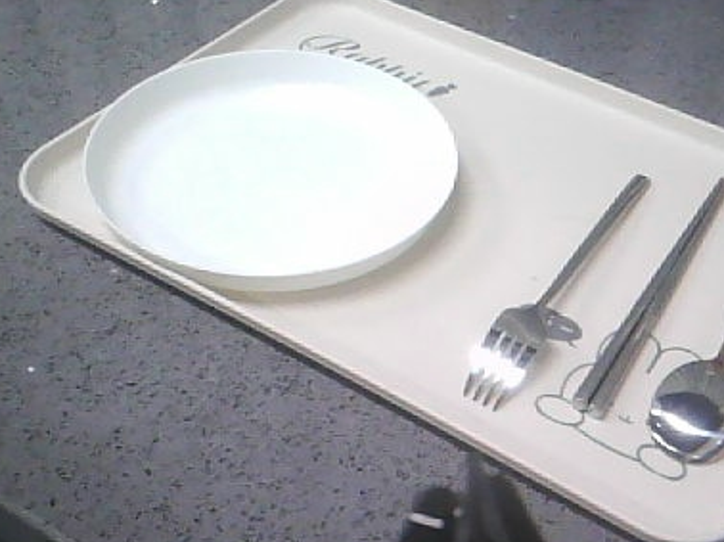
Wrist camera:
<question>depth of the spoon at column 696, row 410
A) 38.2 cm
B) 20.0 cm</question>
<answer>A</answer>
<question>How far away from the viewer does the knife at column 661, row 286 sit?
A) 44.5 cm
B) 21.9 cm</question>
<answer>A</answer>
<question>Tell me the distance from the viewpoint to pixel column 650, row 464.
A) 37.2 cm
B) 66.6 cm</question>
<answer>A</answer>
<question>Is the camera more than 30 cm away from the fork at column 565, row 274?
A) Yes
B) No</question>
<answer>A</answer>
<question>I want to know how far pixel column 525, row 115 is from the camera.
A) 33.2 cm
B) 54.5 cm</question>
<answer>B</answer>
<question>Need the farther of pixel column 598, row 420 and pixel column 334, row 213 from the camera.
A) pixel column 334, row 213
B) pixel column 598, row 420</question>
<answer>A</answer>
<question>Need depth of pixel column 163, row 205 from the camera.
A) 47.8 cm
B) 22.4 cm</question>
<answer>A</answer>
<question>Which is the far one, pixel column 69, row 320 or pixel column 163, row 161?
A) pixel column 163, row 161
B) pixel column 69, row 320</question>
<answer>A</answer>
